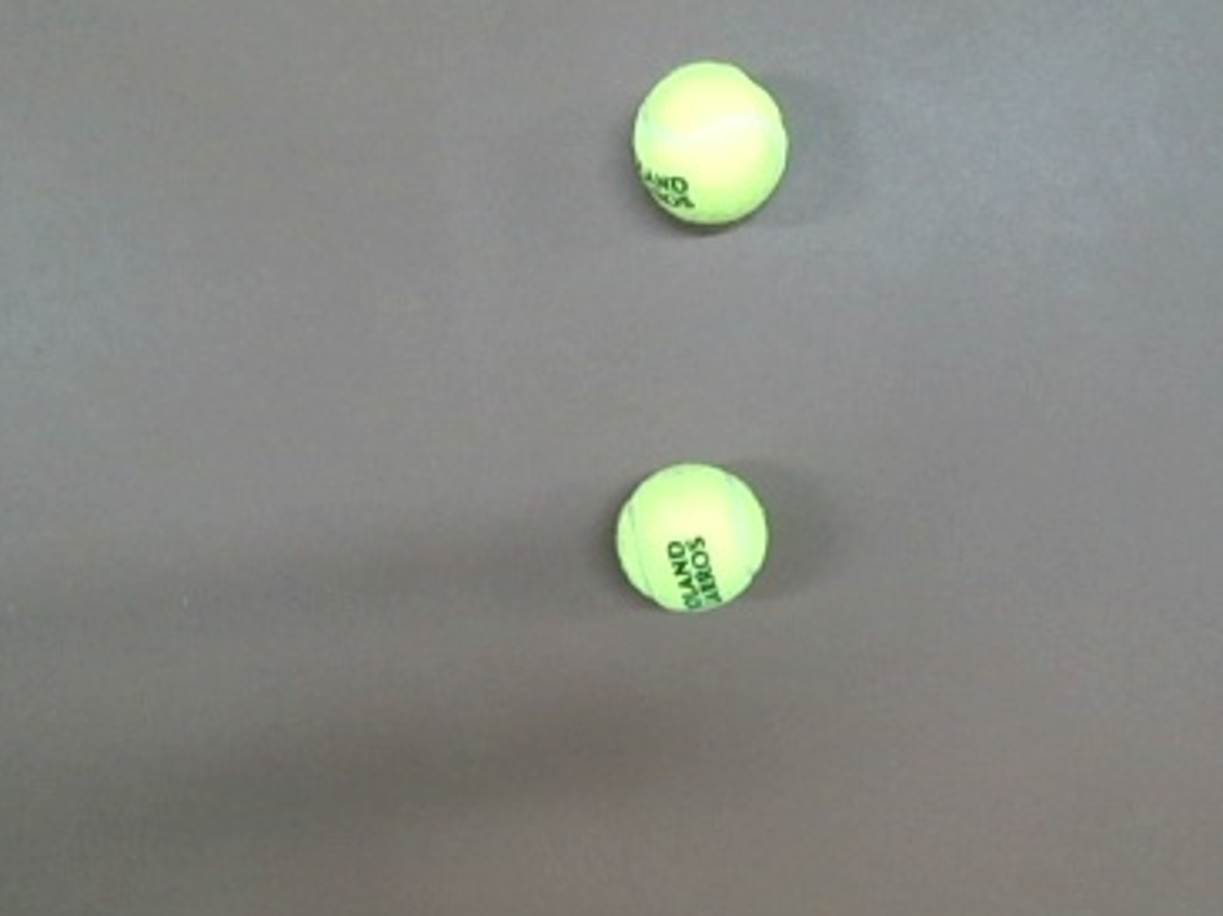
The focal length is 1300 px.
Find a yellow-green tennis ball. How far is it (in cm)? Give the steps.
Location: (693, 543)
Edge pixels: (616, 538), (766, 538)
Size in pixels = 766 − 616 = 150 px
Physical size ≈ 6.8 cm
Distance from the camera = focal length × physical size / size in pixels = 1300 × 6.8 / 150 = 58.9 cm
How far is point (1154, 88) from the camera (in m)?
0.586
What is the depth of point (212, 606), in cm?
64.4
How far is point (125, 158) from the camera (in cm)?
60.3
